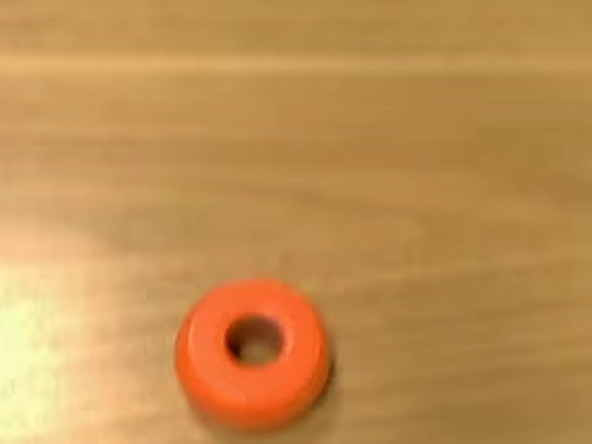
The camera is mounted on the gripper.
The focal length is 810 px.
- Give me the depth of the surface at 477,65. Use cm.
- Approximately 31.9cm
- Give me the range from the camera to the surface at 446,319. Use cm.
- Approximately 25.4cm
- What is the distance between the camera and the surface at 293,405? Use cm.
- Approximately 21.8cm
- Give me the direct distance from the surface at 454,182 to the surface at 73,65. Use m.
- Approximately 0.144m
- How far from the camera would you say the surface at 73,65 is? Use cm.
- Approximately 30.0cm
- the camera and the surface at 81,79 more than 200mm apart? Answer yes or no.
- Yes
